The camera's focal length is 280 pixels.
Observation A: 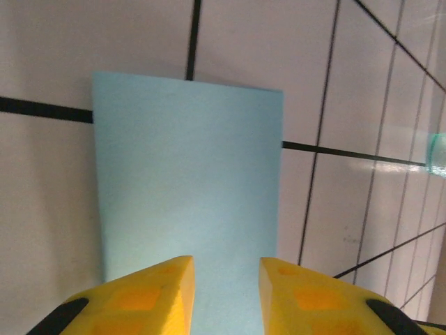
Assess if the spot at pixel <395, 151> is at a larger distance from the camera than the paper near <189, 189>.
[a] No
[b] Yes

b

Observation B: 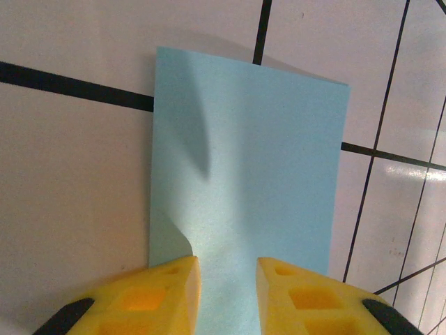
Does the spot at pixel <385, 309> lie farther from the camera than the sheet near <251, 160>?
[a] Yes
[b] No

b

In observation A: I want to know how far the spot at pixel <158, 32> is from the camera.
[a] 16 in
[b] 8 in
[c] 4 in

c

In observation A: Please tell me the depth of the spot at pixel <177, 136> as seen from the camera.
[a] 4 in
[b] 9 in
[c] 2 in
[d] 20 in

a

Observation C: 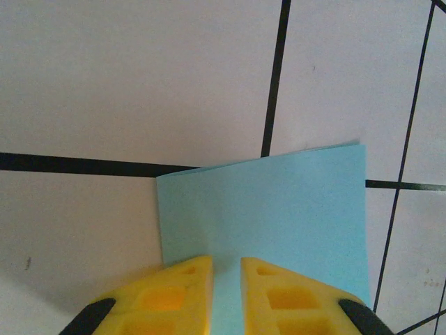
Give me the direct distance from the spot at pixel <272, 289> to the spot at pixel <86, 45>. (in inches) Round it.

3 in

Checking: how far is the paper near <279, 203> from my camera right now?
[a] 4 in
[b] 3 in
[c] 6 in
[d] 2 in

a

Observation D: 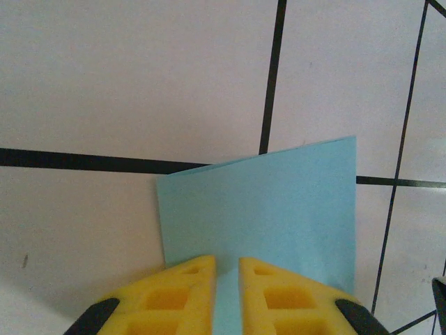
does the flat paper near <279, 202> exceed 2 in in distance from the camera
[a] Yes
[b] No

a

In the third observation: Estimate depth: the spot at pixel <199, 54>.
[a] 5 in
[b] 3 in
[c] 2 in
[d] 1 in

b

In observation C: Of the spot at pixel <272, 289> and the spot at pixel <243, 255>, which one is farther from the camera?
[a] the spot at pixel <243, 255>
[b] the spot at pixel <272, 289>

a

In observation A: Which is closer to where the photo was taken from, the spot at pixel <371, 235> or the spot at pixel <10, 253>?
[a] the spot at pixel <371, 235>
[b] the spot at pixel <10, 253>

b

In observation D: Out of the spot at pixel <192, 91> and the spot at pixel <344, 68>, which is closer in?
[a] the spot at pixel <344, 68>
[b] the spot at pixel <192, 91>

b

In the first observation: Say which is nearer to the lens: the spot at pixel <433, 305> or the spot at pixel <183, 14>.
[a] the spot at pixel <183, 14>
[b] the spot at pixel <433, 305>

a

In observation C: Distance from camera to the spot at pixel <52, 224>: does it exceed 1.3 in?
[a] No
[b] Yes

b

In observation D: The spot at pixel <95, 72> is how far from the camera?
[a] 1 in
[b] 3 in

b

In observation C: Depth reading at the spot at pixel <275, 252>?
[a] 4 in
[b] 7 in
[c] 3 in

a

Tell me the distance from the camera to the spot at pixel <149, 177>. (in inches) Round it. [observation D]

3 in

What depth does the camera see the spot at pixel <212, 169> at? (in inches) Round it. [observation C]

4 in

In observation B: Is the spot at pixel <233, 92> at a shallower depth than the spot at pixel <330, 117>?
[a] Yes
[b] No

a

